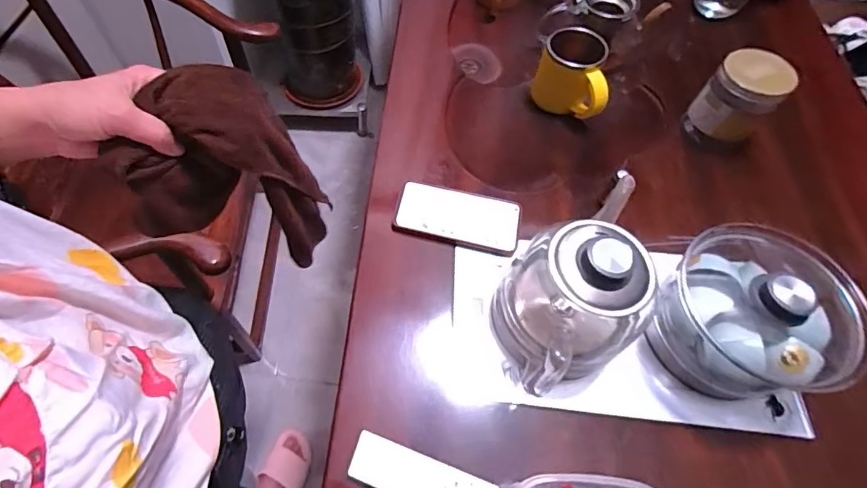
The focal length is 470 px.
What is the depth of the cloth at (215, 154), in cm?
44.6
